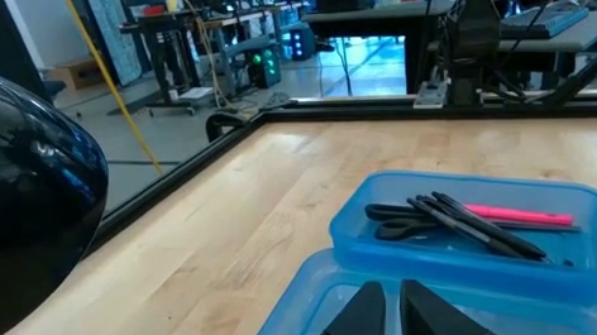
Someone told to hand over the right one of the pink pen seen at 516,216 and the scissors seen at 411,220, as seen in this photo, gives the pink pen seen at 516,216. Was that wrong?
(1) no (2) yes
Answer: (1) no
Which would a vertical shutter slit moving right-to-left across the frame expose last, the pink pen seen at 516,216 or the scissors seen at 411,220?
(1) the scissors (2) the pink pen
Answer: (1) the scissors
